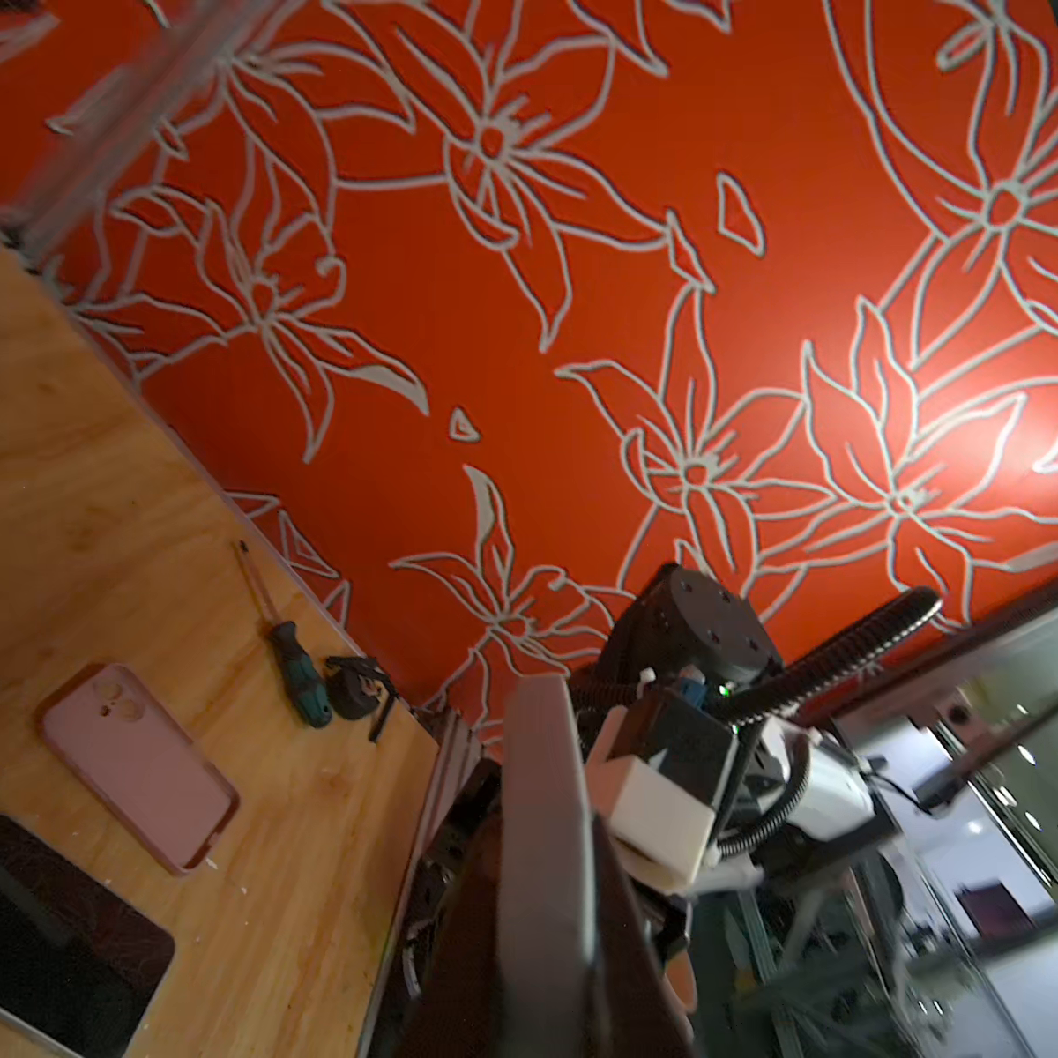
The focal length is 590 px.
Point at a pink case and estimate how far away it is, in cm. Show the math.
Pixel: (120, 740)
Edge pixels: (74, 690), (213, 843)
Size in the image = sqrt((213 - 74)^2 + (843 - 690)^2) = 207 px
True size: about 14.9 cm
Depth = focal length * true size / size in the image = 590 * 14.9 / 207 = 42.5 cm
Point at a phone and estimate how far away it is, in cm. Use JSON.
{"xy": [8, 923], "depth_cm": 33.5}
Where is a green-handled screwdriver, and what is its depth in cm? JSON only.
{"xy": [308, 696], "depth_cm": 59.3}
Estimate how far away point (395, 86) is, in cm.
59.8
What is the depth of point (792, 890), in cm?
47.7
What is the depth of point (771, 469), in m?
0.70
